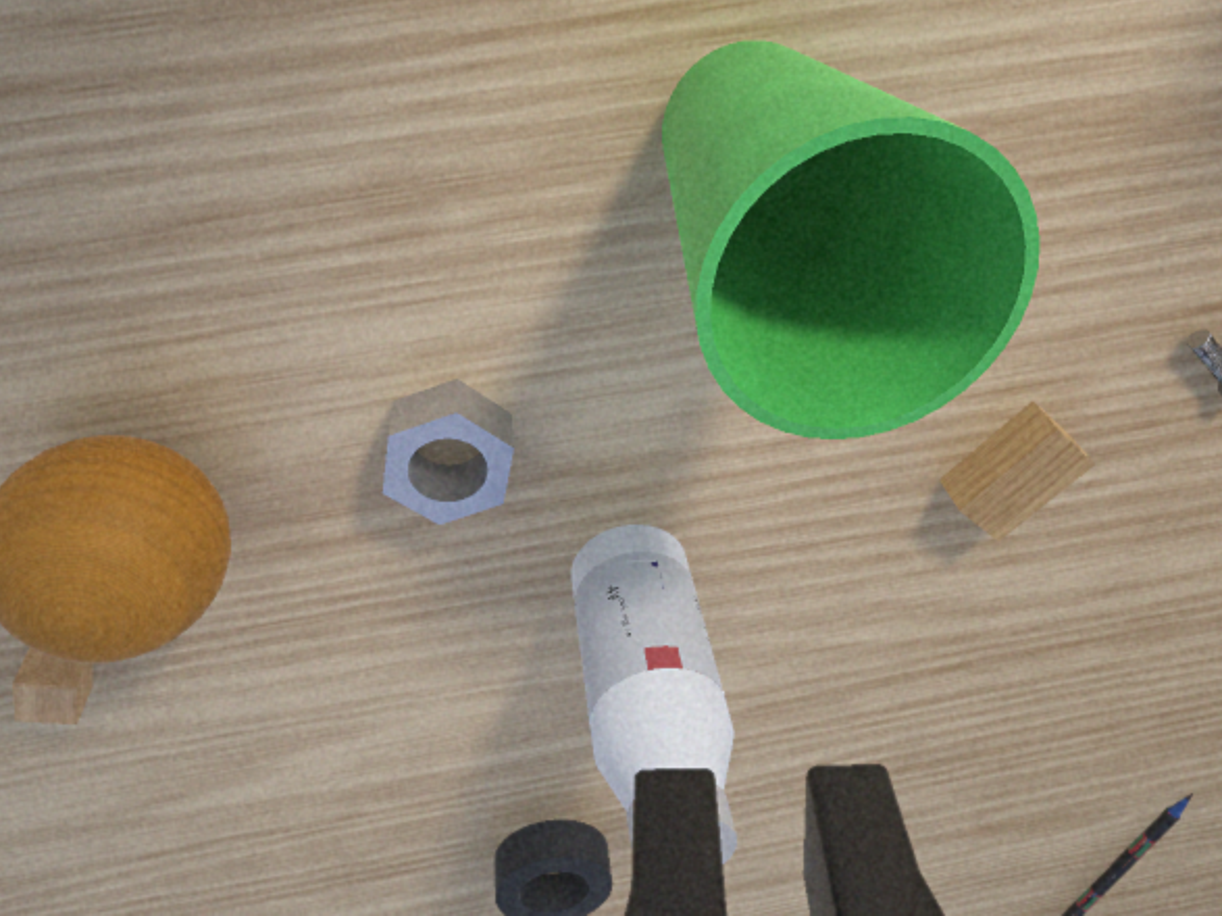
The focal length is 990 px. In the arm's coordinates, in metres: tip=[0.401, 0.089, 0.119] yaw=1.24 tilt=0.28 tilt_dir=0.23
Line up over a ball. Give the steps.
Ball: at (103, 548)
Going straight down, the gripper lands at: (583, 180)
Error right in the image ≈ -0.139 m
Error up in the image ≈ -0.069 m
Image right, in the arm's axes = (cos(yaw), sin(yaw)) = (cos(1.24), sin(1.24)) = (0.325, 0.946)
Image up, in the arm's axes = (-sin(yaw), cos(yaw)) = (-0.946, 0.325)
Move = error right · image right + error up · image up = -0.139 · (0.325, 0.946) + (-0.069) · (-0.946, 0.325) = (0.020, -0.154) m
New position = tip + move = (0.401, 0.089) + (0.020, -0.154) = (0.421, -0.065) m
Distance to move = √(0.020² + (-0.154)²) = 0.155 m
Lined up before the move (within 0.02 m)? 0.155 ≥ 0.02, so no
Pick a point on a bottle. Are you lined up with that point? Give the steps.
Bottle: at (648, 665)
Going straight down, the gripper lands at: (583, 180)
Error right in the image ≈ 0.005 m
Error up in the image ≈ -0.132 m
Image right, in the arm's axes = (cos(yaw), sin(yaw)) = (cos(1.24), sin(1.24)) = (0.325, 0.946)
Image up, in the arm's axes = (-sin(yaw), cos(yaw)) = (-0.946, 0.325)
Move = error right · image right + error up · image up = 0.005 · (0.325, 0.946) + (-0.132) · (-0.946, 0.325) = (0.126, -0.038) m
New position = tip + move = (0.401, 0.089) + (0.126, -0.038) = (0.527, 0.051) m
Distance to move = √(0.126² + (-0.038)²) = 0.132 m
Lined up (within 0.02 m)? 0.132 ≥ 0.02, so no
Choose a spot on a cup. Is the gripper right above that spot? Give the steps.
Cup: at (839, 242)
Going straight down, the gripper lands at: (583, 180)
Error right in the image ≈ 0.065 m
Error up in the image ≈ -0.008 m
Image right, in the arm's axes = (cos(yaw), sin(yaw)) = (cos(1.24), sin(1.24)) = (0.325, 0.946)
Image up, in the arm's axes = (-sin(yaw), cos(yaw)) = (-0.946, 0.325)
Move = error right · image right + error up · image up = 0.065 · (0.325, 0.946) + (-0.008) · (-0.946, 0.325) = (0.029, 0.059) m
New position = tip + move = (0.401, 0.089) + (0.029, 0.059) = (0.430, 0.148) m
Distance to move = √(0.029² + 0.059²) = 0.066 m
Lined up (within 0.02 m)? 0.066 ≥ 0.02, so no
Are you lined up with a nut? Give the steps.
Nut: at (448, 481)
Going straight down, the gripper lands at: (583, 180)
Error right in the image ≈ -0.053 m
Error up in the image ≈ -0.096 m
Image right, in the arm's axes = (cos(yaw), sin(yaw)) = (cos(1.24), sin(1.24)) = (0.325, 0.946)
Image up, in the arm's axes = (-sin(yaw), cos(yaw)) = (-0.946, 0.325)
Move = error right · image right + error up · image up = -0.053 · (0.325, 0.946) + (-0.096) · (-0.946, 0.325) = (0.074, -0.081) m
New position = tip + move = (0.401, 0.089) + (0.074, -0.081) = (0.475, 0.008) m
Distance to move = √(0.074² + (-0.081)²) = 0.110 m
Lined up (within 0.02 m)? 0.110 ≥ 0.02, so no
